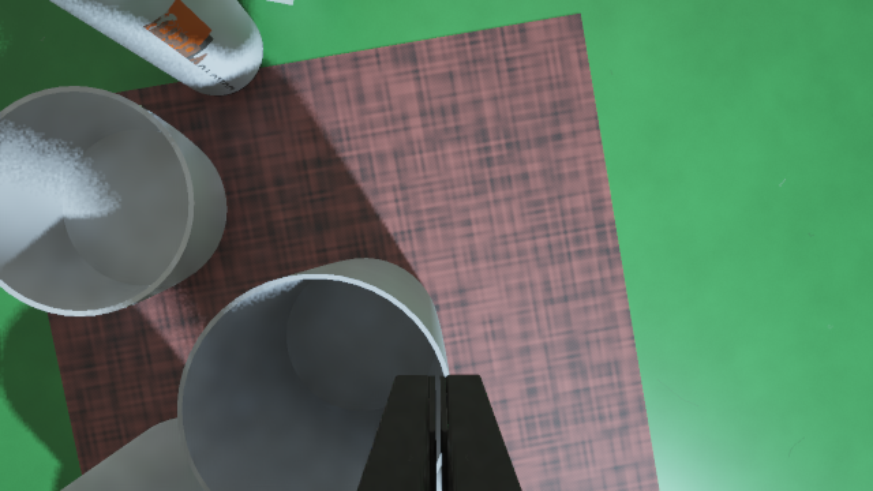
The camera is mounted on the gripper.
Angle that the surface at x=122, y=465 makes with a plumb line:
0°
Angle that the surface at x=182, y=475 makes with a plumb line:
0°
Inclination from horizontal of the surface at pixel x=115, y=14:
90°
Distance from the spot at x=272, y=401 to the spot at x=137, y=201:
6 inches
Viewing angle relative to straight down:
2°
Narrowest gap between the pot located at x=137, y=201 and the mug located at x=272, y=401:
2 inches
